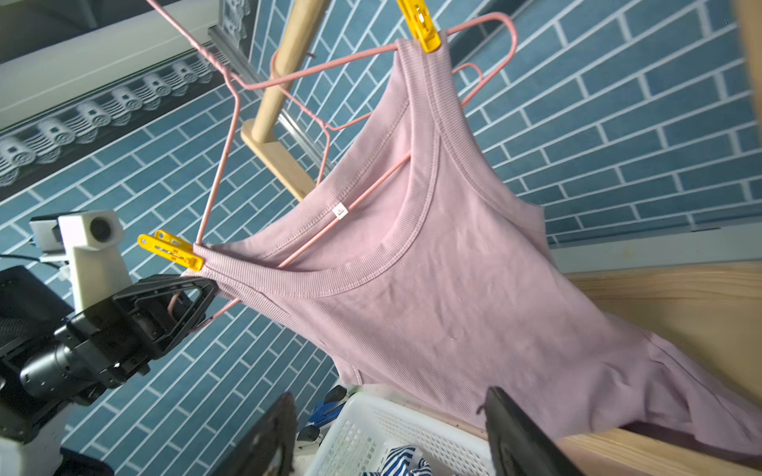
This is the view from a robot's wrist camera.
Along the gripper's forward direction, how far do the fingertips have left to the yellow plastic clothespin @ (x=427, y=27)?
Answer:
Around 174 mm to go.
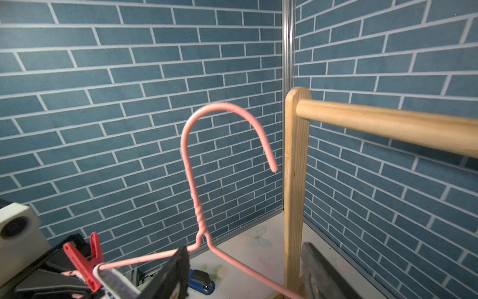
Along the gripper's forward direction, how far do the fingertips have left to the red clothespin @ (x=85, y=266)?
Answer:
Around 51 mm to go.
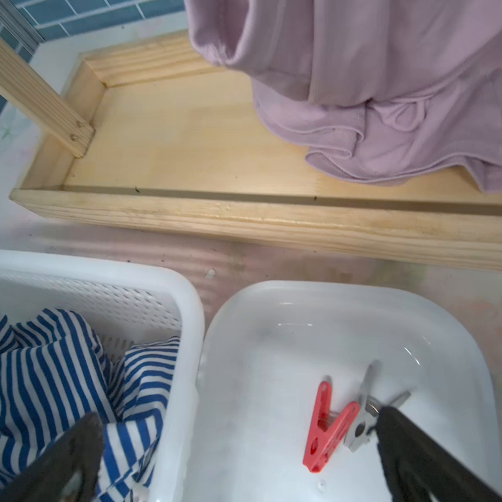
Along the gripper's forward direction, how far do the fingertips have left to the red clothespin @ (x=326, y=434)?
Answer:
Around 65 mm to go.
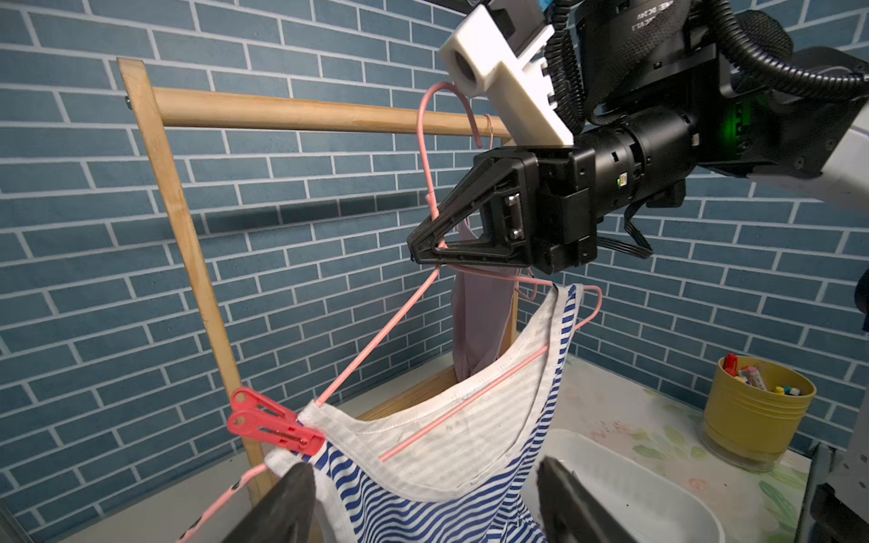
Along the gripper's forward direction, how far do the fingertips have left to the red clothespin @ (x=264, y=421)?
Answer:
Around 51 mm to go.
